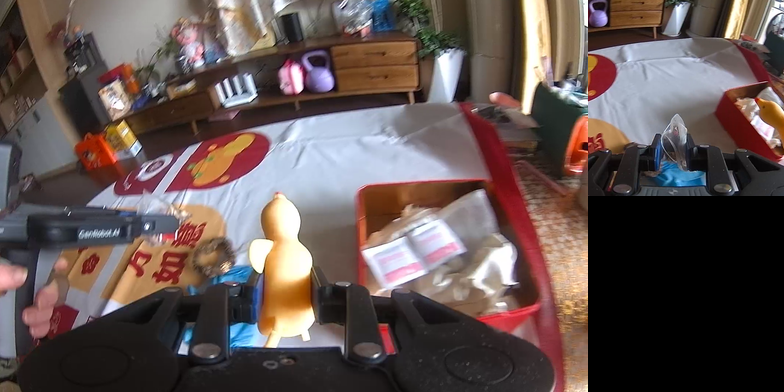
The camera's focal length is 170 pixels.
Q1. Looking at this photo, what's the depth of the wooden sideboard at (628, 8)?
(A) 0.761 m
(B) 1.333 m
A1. (B) 1.333 m

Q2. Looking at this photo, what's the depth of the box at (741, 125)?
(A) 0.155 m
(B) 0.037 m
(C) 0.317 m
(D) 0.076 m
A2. (C) 0.317 m

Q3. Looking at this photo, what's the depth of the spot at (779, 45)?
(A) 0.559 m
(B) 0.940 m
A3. (A) 0.559 m

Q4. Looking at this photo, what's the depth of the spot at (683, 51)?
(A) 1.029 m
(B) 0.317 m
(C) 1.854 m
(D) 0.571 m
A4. (D) 0.571 m

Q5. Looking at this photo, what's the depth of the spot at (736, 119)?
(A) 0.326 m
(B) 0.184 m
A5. (A) 0.326 m

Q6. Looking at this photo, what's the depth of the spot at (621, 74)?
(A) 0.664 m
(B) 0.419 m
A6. (B) 0.419 m

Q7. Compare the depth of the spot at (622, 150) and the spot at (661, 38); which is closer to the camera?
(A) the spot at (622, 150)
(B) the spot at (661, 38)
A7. (A) the spot at (622, 150)

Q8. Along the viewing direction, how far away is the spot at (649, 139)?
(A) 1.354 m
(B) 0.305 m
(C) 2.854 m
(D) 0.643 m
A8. (B) 0.305 m

